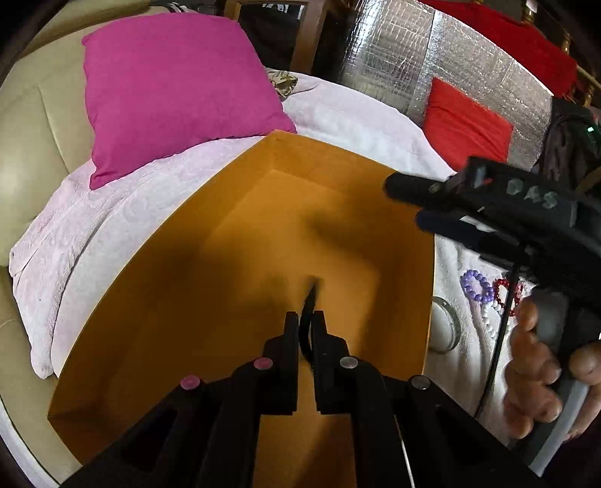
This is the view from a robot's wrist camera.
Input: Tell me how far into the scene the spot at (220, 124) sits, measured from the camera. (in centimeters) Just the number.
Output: 32.6
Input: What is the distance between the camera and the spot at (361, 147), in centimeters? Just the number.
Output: 48.1
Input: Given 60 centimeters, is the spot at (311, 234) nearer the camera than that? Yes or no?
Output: yes
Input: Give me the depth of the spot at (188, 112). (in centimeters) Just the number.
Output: 28.3
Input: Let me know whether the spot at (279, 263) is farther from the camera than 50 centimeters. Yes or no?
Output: no
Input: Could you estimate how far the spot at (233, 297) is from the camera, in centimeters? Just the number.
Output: 18.1
